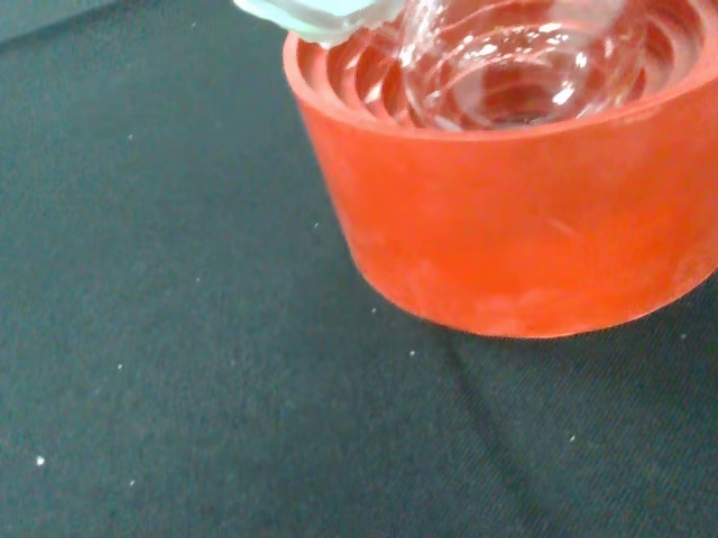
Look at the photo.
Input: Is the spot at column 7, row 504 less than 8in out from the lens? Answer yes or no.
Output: yes
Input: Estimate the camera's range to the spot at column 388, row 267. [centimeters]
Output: 14.2cm
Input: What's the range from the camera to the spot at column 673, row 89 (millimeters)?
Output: 104mm
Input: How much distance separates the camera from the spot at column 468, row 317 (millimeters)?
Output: 137mm
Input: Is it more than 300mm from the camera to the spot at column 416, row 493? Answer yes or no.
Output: no
